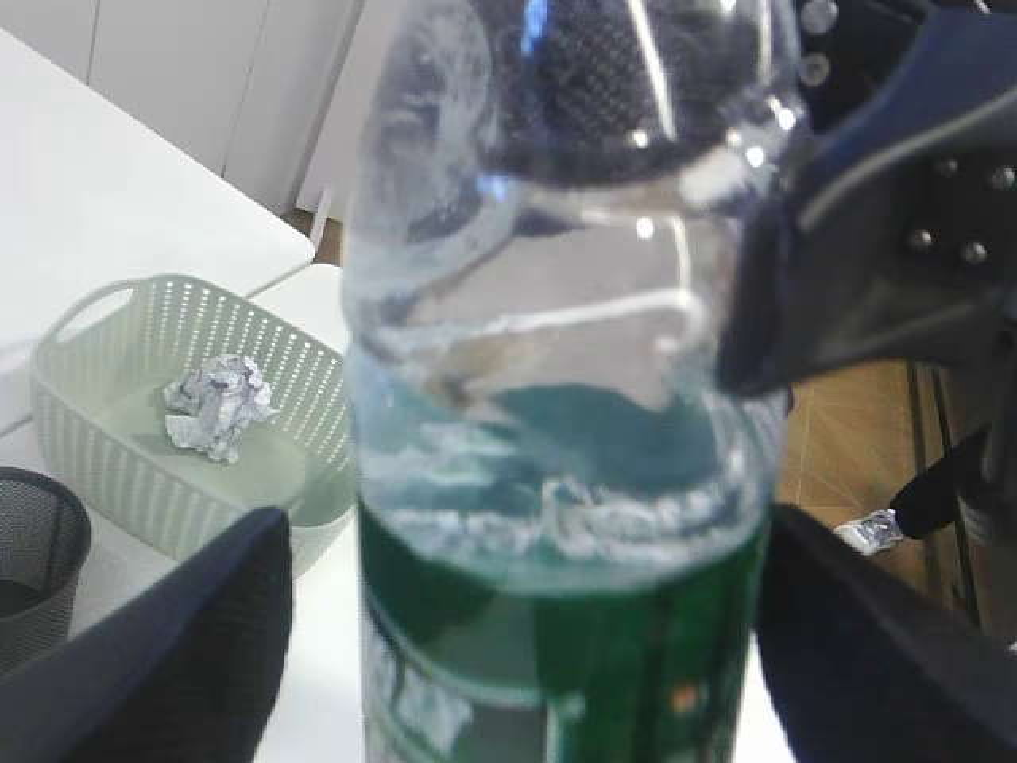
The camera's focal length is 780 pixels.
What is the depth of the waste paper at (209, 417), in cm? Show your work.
Actual size ≈ 7.5 cm
Endpoints: (170, 441), (269, 383)
Size in pixels = sqrt((269 - 170)^2 + (441 - 383)^2) = 115 px
Distance from the camera = focal length * actual size / size in pixels = 780 * 7.5 / 115 = 50.9 cm
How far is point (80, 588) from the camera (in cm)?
46.1
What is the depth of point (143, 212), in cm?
72.6
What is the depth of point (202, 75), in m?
1.318
